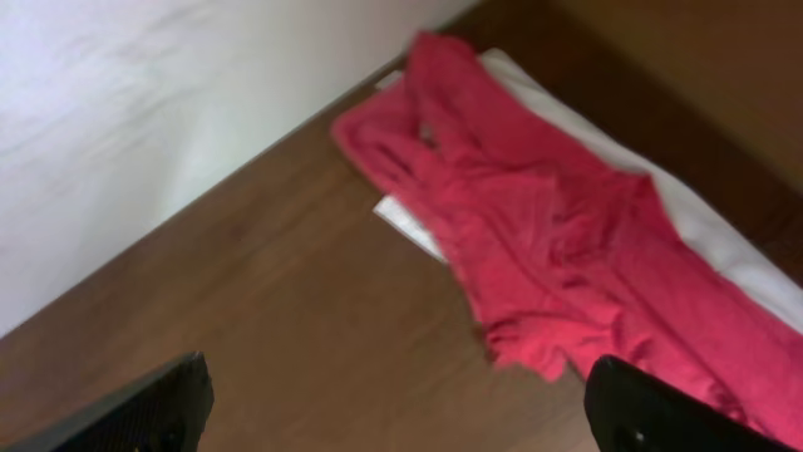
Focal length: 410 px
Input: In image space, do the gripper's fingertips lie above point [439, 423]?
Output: yes
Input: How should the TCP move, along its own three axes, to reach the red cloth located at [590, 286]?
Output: right by 174 mm, down by 135 mm and forward by 243 mm
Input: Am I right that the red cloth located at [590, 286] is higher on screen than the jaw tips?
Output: yes
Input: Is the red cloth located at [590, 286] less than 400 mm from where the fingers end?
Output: yes
